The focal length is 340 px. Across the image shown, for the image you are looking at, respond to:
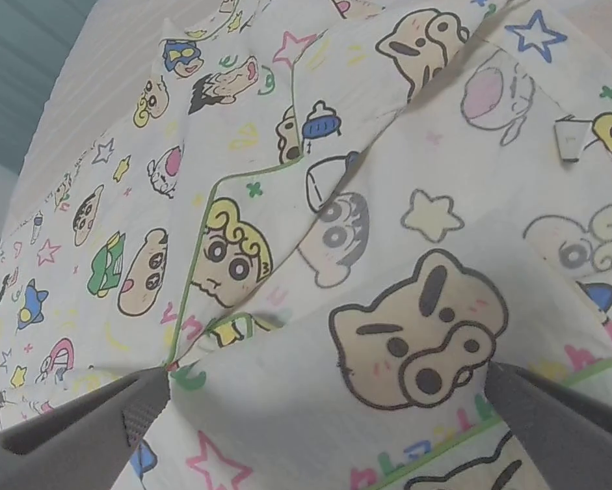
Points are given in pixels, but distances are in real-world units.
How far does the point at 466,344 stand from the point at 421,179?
0.218 feet

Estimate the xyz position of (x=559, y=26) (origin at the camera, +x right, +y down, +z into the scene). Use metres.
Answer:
(0.108, -0.090, 0.102)

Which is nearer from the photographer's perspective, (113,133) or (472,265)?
(472,265)

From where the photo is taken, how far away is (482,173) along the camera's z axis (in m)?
0.115

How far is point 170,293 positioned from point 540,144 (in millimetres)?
172

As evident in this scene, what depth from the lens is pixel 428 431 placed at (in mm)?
89

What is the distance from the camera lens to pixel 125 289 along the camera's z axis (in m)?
0.185

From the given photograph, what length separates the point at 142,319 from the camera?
0.545 ft

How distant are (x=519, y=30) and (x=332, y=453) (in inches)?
7.09

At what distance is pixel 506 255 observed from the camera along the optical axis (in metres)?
0.095

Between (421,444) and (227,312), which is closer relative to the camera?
(421,444)

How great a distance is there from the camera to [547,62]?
0.108 metres

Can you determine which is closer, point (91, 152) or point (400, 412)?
point (400, 412)

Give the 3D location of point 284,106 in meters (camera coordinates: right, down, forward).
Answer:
(-0.012, -0.073, 0.169)

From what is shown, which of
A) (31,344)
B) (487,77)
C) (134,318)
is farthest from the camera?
(31,344)

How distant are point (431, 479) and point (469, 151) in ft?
0.378

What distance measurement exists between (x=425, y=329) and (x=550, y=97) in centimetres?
10.4

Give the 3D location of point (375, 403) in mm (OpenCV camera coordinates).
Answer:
(20, 47, 95)

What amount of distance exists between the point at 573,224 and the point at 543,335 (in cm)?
4.0

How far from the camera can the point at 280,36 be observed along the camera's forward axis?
0.165m

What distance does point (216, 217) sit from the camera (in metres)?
0.153

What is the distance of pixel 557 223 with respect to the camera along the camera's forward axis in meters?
0.095

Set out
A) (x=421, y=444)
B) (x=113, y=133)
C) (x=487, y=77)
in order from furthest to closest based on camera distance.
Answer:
(x=113, y=133) → (x=487, y=77) → (x=421, y=444)
